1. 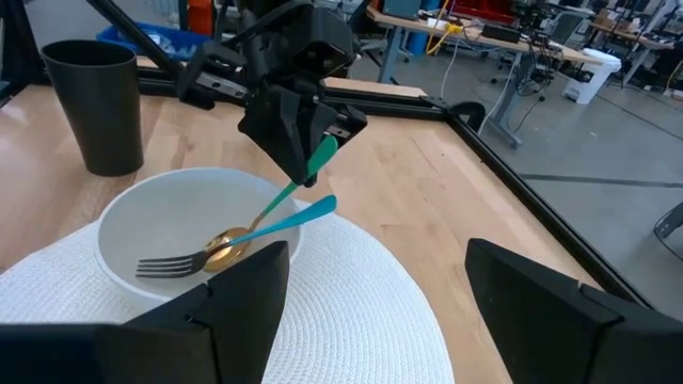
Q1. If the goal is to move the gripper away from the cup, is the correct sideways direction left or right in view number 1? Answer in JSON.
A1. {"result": "right"}

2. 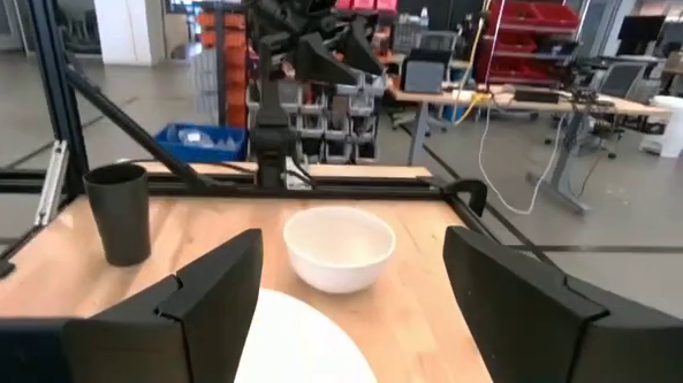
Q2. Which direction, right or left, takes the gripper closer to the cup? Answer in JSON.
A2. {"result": "left"}

